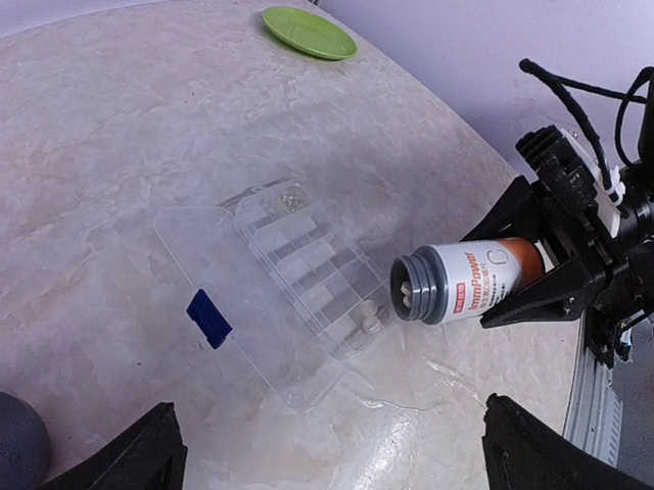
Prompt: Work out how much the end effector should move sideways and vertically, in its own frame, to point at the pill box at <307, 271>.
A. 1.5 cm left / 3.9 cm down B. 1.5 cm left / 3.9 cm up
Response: A

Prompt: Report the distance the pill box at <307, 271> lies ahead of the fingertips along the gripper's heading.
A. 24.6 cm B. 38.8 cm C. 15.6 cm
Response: C

